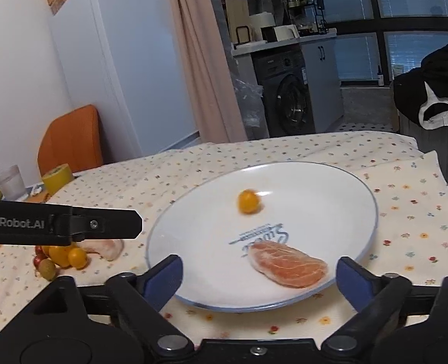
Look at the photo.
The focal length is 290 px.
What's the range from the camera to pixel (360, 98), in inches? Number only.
95.3
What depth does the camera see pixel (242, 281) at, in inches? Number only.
8.9
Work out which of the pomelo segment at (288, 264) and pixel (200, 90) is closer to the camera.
pomelo segment at (288, 264)
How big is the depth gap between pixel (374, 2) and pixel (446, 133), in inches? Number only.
44.0
